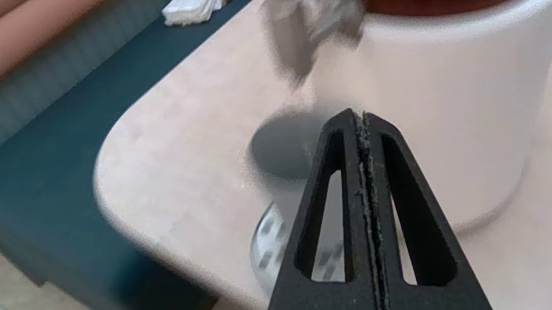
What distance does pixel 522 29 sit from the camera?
0.31m

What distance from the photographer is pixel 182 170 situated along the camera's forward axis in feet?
1.94

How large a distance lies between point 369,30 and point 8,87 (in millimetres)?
1092

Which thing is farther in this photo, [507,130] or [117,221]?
[117,221]

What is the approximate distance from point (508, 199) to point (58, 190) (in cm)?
88.0

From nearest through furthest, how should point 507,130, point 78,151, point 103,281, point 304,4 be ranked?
point 304,4
point 507,130
point 103,281
point 78,151

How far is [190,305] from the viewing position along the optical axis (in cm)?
110.8

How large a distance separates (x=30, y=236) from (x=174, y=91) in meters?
0.51

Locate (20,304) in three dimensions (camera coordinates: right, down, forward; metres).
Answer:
(-0.715, 0.421, 1.470)

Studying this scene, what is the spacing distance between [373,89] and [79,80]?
1.12 meters

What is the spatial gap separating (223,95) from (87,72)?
2.608 ft

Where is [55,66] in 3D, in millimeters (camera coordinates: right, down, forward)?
(-530, -214, 1260)

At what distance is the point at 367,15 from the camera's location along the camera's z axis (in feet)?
1.07

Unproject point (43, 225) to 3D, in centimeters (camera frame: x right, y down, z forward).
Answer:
(-44.1, 13.4, 99.9)

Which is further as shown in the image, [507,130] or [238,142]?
[238,142]

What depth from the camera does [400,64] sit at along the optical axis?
32.7cm

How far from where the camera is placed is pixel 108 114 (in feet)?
3.92

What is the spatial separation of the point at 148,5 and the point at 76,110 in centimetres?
38.5

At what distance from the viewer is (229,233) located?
0.52m

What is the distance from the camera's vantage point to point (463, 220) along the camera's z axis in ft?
1.48

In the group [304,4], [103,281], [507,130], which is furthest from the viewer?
[103,281]

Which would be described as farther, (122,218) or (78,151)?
(78,151)

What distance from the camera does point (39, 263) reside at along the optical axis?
3.564 ft
